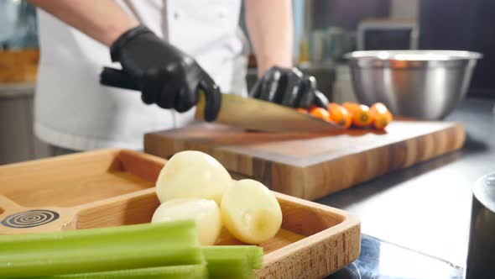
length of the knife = 345 mm
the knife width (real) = 41 mm
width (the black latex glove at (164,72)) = 84 mm
